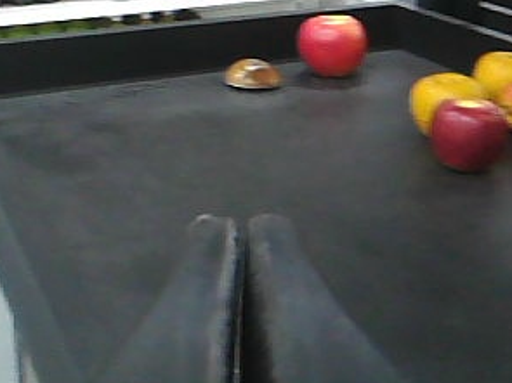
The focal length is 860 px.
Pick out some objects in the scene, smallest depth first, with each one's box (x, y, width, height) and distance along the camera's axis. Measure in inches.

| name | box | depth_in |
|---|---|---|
| red apple | [430, 99, 79, 74] | 34.4 |
| yellow apple | [410, 73, 76, 62] | 38.3 |
| red apple | [297, 14, 71, 64] | 46.4 |

